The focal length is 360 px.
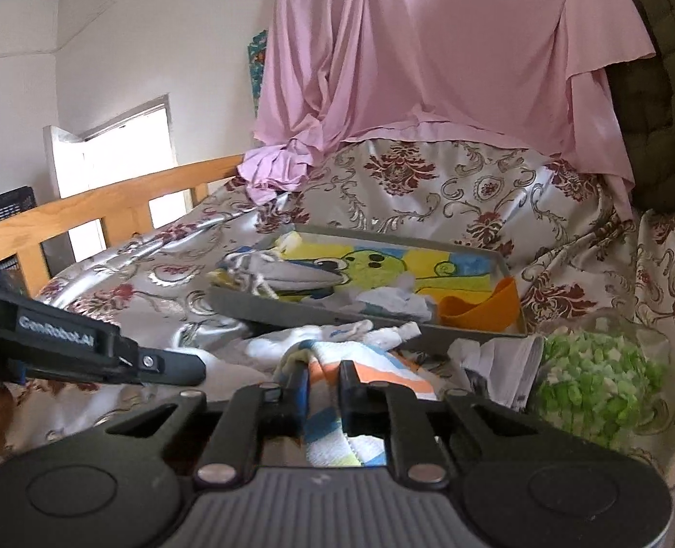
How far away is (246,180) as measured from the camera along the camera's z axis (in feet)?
2.785

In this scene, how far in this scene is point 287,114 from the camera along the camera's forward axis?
3.714 ft

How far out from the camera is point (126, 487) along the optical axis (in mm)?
44

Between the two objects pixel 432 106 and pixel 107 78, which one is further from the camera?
pixel 107 78

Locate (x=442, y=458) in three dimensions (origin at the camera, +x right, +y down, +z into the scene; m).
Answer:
(0.020, 0.035, 0.060)

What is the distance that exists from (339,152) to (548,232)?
1.775ft

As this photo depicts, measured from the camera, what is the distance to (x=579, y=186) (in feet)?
1.864

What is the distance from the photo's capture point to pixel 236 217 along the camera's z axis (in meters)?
0.606

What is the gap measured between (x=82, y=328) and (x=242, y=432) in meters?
0.096

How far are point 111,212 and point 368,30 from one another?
93.0 centimetres

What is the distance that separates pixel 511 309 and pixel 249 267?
0.922 ft

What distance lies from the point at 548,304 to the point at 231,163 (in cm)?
81.5

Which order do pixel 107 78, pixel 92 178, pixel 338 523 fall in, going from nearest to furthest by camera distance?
1. pixel 338 523
2. pixel 107 78
3. pixel 92 178

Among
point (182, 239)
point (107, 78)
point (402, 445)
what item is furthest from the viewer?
point (107, 78)

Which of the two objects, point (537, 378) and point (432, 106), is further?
point (432, 106)

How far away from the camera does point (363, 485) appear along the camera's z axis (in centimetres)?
5.3

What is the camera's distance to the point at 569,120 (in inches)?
29.29

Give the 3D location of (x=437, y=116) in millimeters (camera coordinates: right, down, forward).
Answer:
(261, -408, 837)

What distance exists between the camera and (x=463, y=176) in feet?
2.166

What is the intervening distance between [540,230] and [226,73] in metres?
1.305

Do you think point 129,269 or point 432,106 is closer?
point 129,269

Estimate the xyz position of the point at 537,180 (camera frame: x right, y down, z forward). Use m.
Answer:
(0.364, -0.171, 0.563)

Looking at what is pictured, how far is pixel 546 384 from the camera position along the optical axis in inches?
9.00
